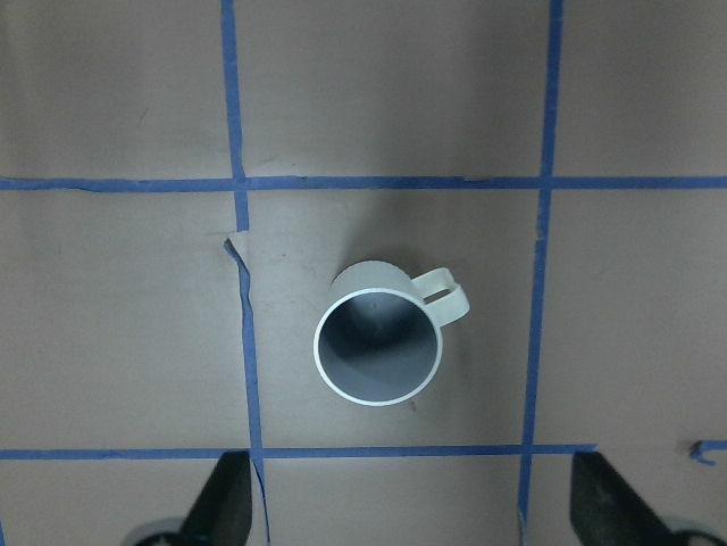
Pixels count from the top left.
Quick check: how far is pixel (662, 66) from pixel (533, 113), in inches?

3.8 inches.

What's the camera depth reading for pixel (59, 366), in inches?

16.0 inches.

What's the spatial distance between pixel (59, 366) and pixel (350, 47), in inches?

12.8 inches.

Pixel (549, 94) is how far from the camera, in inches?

14.6 inches.

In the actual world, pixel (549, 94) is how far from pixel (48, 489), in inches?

19.9 inches.

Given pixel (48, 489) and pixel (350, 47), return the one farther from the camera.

Pixel (48, 489).

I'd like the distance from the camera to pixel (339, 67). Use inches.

14.1 inches.

